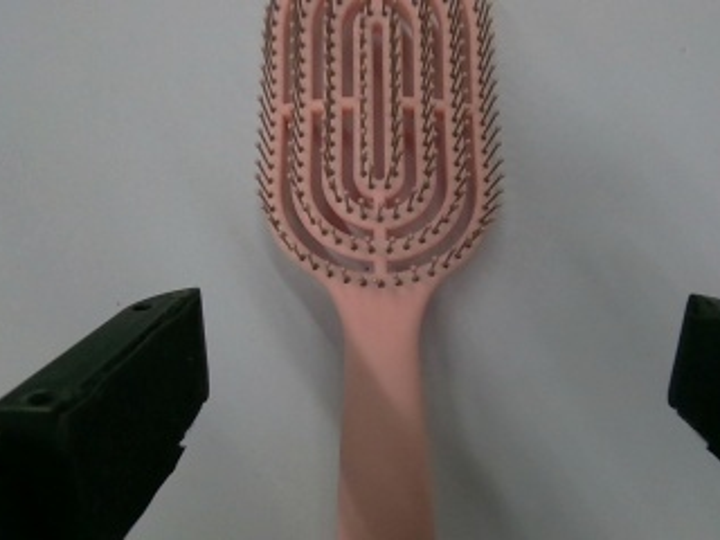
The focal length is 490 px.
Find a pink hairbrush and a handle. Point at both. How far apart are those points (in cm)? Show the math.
Pink hairbrush: pixel (381, 176), depth ≈ 14.5 cm
Handle: pixel (383, 444), depth ≈ 12.6 cm
Offset across the image ≈ 7.3 cm
Depth offset = 14.5 − 12.6 = 1.9 cm
Total distance = √(offset across the image² + depth offset²) = √(7.3² + 1.9²) = 7.5 cm
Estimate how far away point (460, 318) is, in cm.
15.1
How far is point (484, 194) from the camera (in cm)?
14.7
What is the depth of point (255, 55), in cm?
16.0
